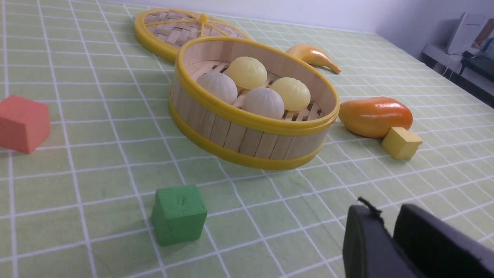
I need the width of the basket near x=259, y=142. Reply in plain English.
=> 19.0 cm wide.
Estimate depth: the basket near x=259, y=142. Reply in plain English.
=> Depth: 37.8 cm.
